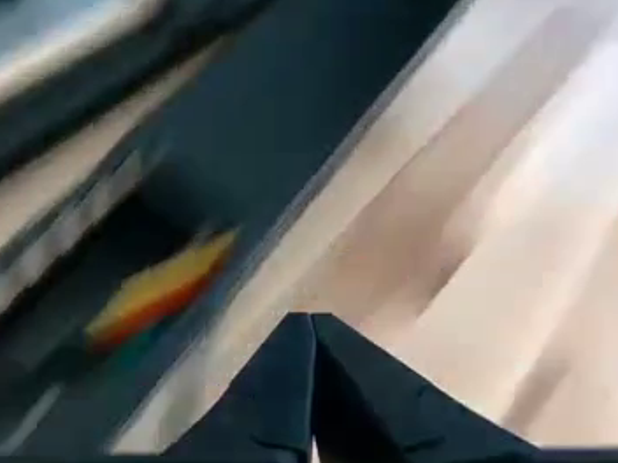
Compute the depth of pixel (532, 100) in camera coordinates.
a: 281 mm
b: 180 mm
a
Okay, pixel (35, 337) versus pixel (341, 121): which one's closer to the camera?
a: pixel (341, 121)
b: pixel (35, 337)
b
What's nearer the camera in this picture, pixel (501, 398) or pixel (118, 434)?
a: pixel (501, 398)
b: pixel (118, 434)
b
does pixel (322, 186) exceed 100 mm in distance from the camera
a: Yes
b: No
a
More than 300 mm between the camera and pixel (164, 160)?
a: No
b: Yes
a
